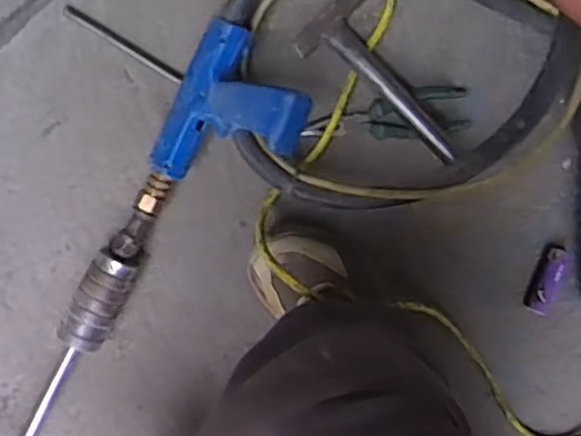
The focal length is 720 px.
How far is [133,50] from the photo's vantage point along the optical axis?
750 mm

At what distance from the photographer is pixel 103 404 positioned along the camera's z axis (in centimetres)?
79.0

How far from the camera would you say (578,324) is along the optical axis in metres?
0.817

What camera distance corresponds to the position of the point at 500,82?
2.507ft

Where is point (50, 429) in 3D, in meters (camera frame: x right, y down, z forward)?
(-0.255, 0.226, 0.786)

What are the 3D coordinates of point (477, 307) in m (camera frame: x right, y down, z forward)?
(0.214, 0.102, 0.808)

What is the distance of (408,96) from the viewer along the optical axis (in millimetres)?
733

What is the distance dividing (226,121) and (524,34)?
33.9 centimetres

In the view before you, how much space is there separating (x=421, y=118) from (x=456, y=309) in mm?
225

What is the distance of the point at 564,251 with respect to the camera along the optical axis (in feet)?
2.592

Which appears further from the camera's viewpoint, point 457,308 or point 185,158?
point 457,308

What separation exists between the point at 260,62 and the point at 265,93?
0.126 metres

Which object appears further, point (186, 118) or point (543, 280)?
point (543, 280)

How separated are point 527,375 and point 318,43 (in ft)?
1.467

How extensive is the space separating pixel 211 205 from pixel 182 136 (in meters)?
0.094

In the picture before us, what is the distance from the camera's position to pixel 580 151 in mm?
764

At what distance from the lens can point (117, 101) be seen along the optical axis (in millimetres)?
754

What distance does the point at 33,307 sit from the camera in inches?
30.42

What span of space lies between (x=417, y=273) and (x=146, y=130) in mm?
331

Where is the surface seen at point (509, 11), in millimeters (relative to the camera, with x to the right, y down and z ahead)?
(236, -223, 755)
